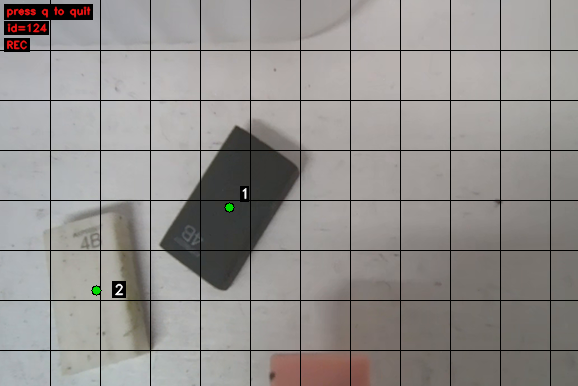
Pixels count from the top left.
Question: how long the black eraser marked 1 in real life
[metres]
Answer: 0.045 meters

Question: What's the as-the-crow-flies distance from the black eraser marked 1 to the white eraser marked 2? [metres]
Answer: 0.049 meters

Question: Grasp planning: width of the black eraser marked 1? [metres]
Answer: 0.026 meters

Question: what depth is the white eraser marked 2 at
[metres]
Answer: 0.120 meters

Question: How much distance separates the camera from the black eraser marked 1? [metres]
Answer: 0.121 meters

